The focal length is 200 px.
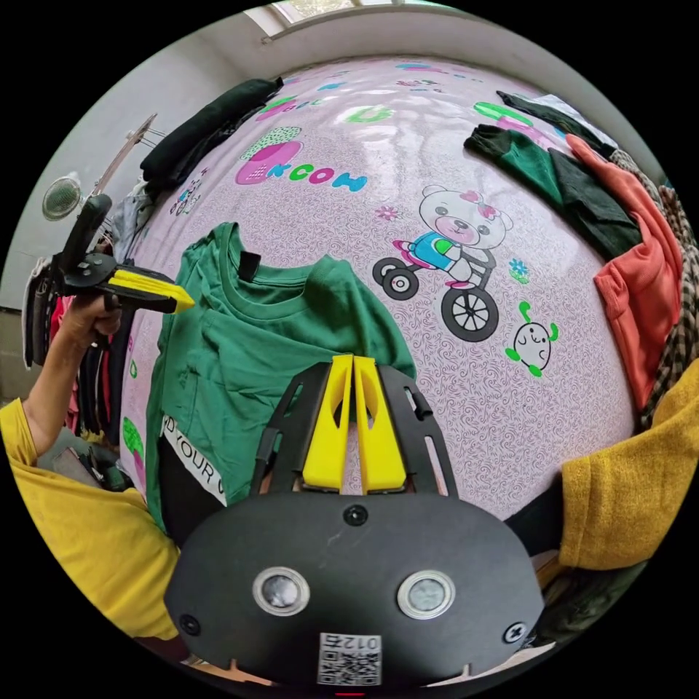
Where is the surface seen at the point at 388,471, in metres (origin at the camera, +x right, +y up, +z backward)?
(0.012, -0.038, -0.060)

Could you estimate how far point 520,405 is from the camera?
16.0cm

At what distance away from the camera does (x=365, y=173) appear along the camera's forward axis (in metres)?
0.23

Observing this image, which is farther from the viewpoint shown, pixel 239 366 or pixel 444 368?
pixel 239 366

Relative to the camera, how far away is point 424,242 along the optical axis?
0.645 feet

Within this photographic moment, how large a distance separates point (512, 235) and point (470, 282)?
9.4 centimetres

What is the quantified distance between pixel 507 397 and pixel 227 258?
1.348ft

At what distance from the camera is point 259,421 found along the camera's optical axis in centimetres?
21.9

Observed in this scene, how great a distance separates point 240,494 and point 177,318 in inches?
11.82

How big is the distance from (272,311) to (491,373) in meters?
0.25

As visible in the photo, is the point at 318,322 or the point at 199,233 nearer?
the point at 318,322

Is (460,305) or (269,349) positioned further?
(269,349)

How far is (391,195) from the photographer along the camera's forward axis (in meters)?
0.21

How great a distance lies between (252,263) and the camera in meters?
0.24

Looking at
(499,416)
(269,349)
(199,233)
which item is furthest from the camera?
(199,233)

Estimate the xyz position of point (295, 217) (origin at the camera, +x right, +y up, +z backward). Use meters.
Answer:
(-0.079, 0.196, -0.244)

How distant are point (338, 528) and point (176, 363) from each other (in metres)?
0.36

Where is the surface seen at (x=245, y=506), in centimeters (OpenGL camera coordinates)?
(-2.9, -4.2, -4.2)

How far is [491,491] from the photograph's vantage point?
160 mm

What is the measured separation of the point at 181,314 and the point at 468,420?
43.9 cm

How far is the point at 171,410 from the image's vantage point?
258mm

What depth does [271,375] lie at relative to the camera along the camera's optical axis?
224 mm

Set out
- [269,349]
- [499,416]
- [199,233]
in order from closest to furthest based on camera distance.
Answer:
[499,416]
[269,349]
[199,233]
